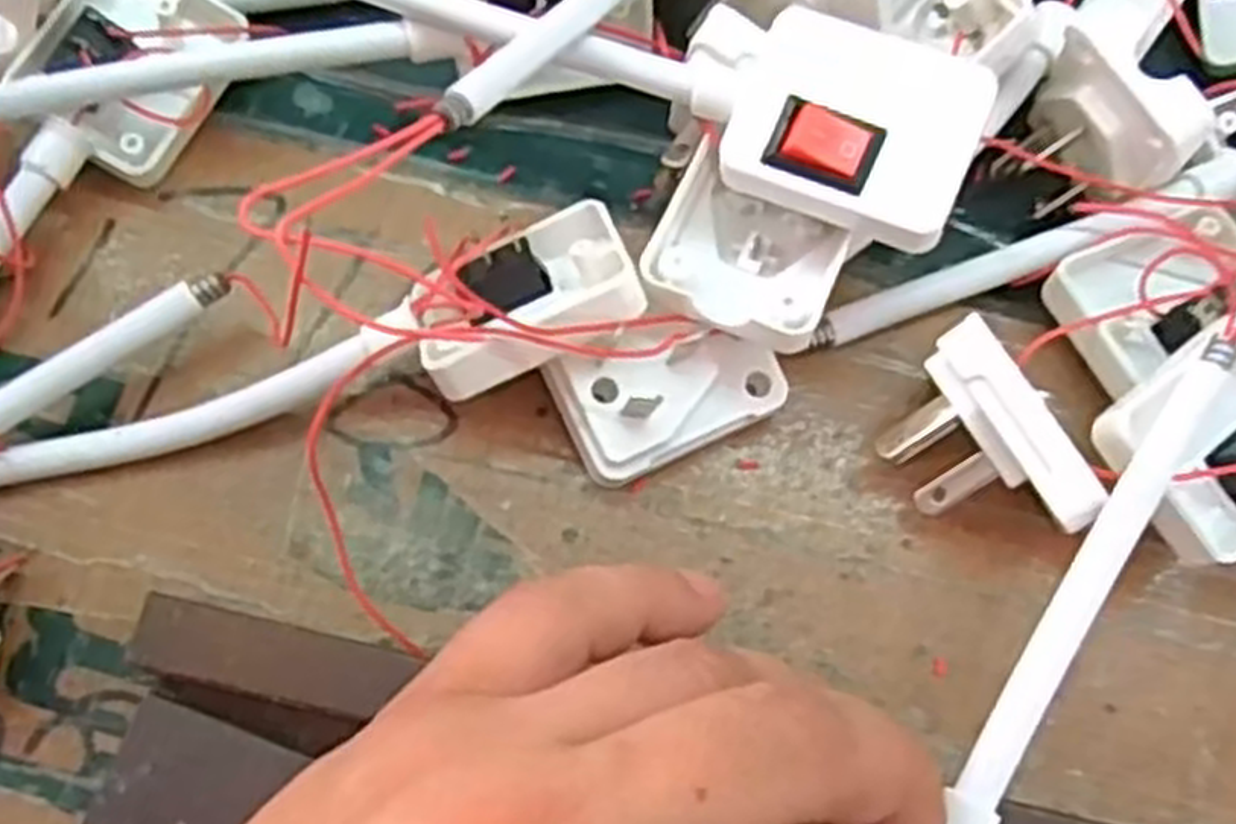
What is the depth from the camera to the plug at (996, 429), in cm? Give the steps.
Edge pixels: (939, 338), (1083, 531)
Real size across the view ≈ 5.0 cm
Size in the image = √((1083 − 939)² + (531 − 338)²) = 241 px
Focal length ≈ 1170 px
Depth = focal length × real size / size in the image = 1170 × 5.0 / 241 = 24.3 cm
